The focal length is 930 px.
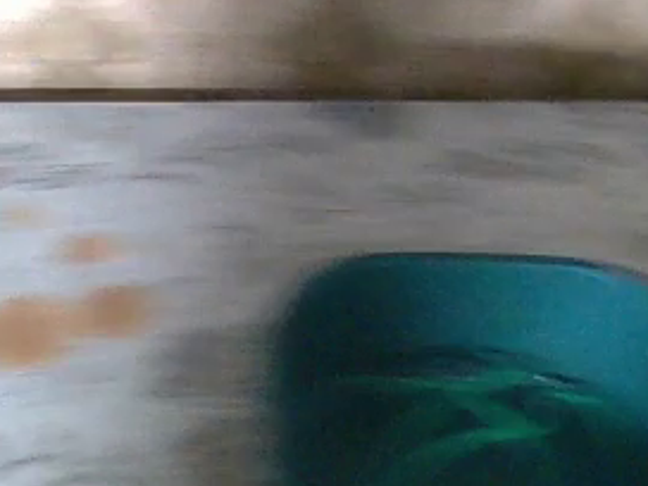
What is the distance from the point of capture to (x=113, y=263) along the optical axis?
0.412 m

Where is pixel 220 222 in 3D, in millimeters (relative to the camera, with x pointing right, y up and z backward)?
(-50, 10, -440)

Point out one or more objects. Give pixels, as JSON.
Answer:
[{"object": "green cable", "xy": [482, 415]}]

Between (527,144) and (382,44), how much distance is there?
0.310ft

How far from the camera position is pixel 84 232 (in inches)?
16.61

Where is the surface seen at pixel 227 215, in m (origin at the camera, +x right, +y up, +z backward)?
(-0.047, 0.013, -0.443)

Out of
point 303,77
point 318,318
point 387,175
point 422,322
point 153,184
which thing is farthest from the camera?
point 303,77

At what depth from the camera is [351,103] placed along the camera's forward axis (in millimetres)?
518

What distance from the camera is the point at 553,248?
461 millimetres

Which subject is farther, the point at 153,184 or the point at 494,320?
the point at 153,184

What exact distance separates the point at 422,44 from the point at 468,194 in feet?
0.313

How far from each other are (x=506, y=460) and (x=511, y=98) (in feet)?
0.841

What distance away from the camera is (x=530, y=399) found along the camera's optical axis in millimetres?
388

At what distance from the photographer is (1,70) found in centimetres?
48.1

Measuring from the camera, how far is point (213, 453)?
13.99 inches

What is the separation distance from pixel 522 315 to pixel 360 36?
0.202 m

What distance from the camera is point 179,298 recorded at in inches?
15.90

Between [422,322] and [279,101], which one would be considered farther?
[279,101]
